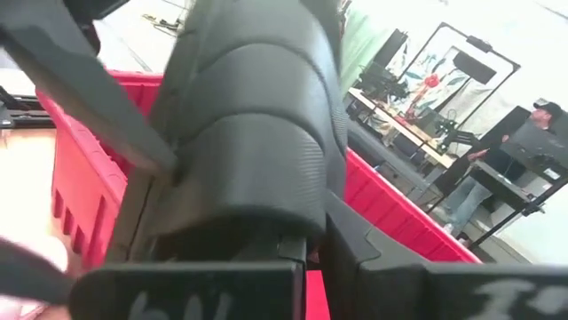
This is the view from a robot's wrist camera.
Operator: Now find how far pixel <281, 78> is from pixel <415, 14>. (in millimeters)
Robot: 4130 millimeters
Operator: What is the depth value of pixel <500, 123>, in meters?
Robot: 2.936 meters
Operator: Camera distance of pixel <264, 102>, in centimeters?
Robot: 8.0 centimeters
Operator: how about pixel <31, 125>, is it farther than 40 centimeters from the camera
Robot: yes
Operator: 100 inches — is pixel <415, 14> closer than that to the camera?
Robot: no
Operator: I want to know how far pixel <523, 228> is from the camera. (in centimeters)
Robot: 337.9 centimeters
